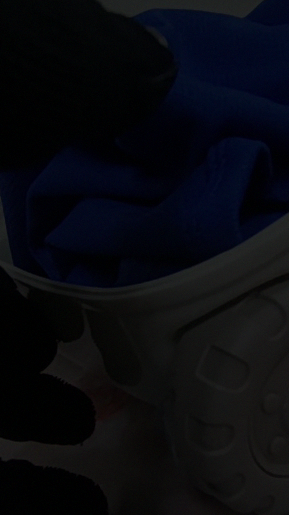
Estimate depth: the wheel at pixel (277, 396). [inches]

4.3 inches

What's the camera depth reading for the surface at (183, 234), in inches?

4.9 inches

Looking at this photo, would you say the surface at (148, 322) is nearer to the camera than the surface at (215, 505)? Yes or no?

yes

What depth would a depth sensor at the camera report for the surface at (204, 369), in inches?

4.1 inches

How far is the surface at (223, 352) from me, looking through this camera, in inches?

4.1 inches

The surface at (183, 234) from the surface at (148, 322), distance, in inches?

1.0 inches

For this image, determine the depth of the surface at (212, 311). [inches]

4.2 inches

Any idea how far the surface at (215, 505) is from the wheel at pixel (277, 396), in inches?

2.1 inches

